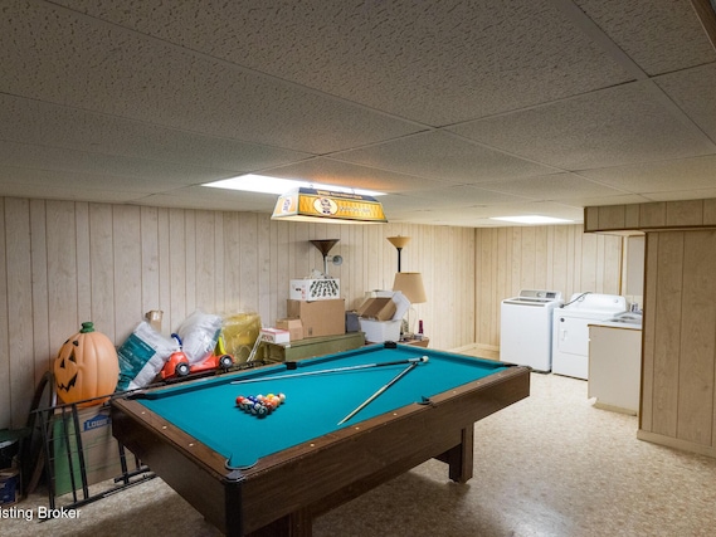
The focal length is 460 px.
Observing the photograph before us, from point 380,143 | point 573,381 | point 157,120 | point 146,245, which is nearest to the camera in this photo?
point 157,120

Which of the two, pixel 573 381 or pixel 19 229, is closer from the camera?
pixel 19 229

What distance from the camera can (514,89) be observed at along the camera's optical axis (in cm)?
116

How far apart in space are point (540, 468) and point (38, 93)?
3582mm

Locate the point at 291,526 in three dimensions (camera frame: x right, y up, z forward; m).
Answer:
(-0.29, -1.13, 2.03)

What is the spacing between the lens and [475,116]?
1.37 metres

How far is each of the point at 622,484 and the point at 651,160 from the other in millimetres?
2245

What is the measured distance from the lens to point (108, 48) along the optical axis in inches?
34.3

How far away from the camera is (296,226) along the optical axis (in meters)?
4.66

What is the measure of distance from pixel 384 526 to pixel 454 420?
82 centimetres

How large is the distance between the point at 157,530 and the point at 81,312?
1641 millimetres

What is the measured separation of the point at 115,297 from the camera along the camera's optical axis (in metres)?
3.48

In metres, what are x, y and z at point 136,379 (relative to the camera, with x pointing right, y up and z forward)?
(-1.62, -0.81, 3.33)

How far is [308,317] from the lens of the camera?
4.39 meters

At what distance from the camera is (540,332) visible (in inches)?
233

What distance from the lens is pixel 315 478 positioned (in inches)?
66.8

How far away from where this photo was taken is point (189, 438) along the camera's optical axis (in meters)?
1.81

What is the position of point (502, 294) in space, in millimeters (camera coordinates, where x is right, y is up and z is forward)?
(2144, -392, 6981)

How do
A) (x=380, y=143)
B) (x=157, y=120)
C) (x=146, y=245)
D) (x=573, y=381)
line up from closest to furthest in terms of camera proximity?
(x=157, y=120)
(x=380, y=143)
(x=146, y=245)
(x=573, y=381)

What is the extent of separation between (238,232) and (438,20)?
3.61m

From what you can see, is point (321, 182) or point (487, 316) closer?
point (321, 182)

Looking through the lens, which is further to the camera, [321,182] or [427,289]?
[427,289]

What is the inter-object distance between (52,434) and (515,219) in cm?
474
